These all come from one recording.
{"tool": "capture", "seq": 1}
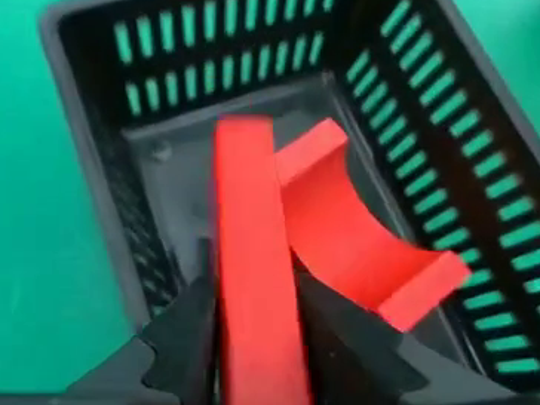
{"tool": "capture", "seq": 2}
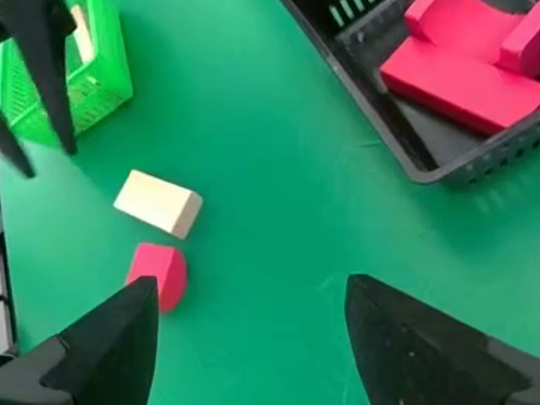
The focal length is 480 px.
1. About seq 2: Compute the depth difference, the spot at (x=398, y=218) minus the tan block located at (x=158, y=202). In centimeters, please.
-5.8 cm
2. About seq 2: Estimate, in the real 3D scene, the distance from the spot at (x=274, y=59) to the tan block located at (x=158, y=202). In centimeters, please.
12.3 cm
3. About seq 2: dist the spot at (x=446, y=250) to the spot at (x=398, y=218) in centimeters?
2.7 cm
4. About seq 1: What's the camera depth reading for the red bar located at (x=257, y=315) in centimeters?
8.8 cm
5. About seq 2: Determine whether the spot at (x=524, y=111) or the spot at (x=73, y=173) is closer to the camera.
the spot at (x=524, y=111)
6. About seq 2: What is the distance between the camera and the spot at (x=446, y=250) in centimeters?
23.0 cm
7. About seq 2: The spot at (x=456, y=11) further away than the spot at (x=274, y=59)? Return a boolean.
false
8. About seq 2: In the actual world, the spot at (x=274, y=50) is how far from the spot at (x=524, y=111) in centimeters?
16.5 cm
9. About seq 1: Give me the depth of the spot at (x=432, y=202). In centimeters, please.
17.3 cm
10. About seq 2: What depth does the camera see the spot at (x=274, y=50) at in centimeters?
32.9 cm
